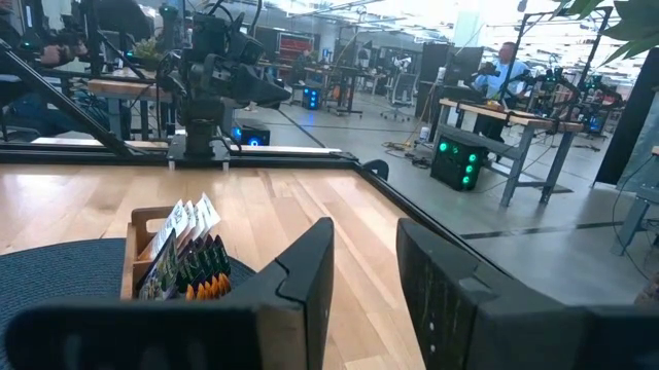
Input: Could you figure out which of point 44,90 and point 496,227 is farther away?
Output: Point 496,227 is the farther one.
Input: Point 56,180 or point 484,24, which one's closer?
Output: Point 56,180 is nearer the lens.
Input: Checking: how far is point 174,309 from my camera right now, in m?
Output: About 0.036 m from the camera.
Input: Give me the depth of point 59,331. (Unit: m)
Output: 0.035 m from the camera.
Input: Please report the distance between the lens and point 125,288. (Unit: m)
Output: Looks like 0.279 m.
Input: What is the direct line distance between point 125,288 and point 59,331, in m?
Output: Roughly 0.292 m.
